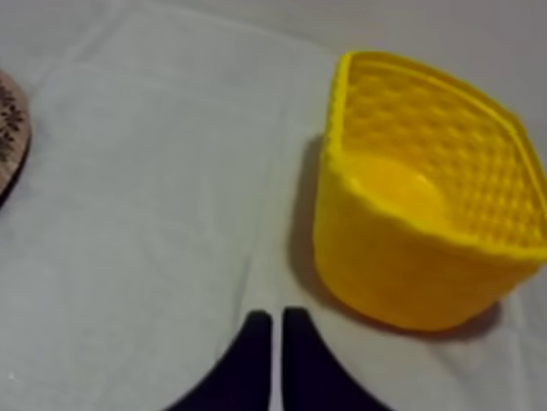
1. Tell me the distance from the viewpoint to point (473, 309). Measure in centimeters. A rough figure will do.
33 cm.
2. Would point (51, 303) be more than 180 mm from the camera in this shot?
Yes.
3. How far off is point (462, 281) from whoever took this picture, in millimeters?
293 mm.
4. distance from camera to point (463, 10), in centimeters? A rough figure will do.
60 cm.
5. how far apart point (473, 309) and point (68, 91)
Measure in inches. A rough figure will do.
16 in.
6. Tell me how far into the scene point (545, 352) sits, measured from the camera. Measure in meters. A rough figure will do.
0.36 m.
